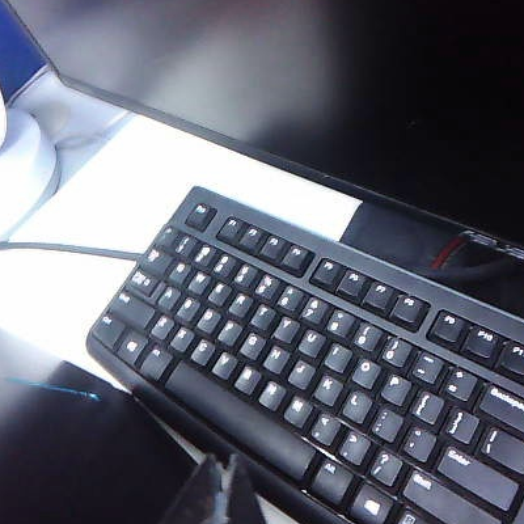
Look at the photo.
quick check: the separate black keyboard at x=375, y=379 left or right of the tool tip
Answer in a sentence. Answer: Aligning the TCP with the separate black keyboard at x=375, y=379 requires a shift to the right.
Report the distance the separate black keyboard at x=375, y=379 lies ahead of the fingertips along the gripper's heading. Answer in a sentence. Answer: To be level with the separate black keyboard at x=375, y=379, the gripper must still advance 181 millimeters.
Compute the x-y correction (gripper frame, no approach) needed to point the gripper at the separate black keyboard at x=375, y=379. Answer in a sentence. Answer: The sideways and vertical offset from the gripper's axis to the separate black keyboard at x=375, y=379 is 60 millimeters right and 163 millimeters down.
